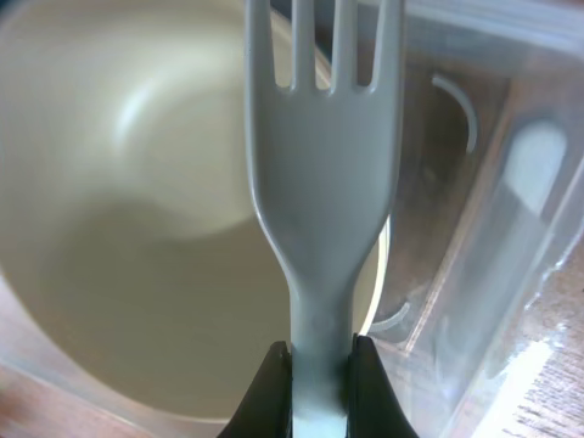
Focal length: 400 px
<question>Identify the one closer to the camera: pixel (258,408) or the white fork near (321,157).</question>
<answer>pixel (258,408)</answer>
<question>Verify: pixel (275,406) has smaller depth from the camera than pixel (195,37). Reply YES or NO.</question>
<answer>YES</answer>
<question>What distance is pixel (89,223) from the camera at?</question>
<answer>7.8 inches</answer>
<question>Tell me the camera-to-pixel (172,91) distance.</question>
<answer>7.8 inches</answer>
